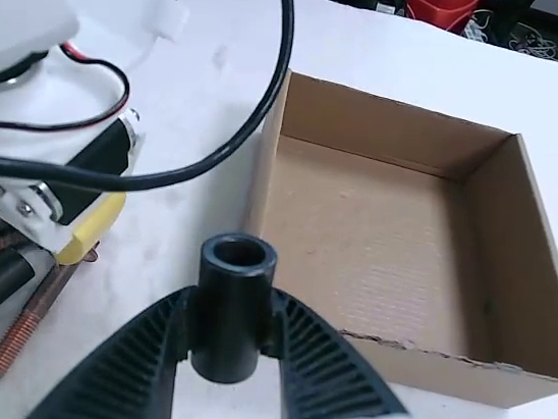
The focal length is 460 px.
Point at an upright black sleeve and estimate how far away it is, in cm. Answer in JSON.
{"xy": [237, 274], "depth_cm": 11.1}
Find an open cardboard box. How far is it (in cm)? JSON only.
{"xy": [392, 137], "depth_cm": 28.0}
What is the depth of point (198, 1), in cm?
35.4
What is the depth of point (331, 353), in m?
0.101
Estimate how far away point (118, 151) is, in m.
0.143
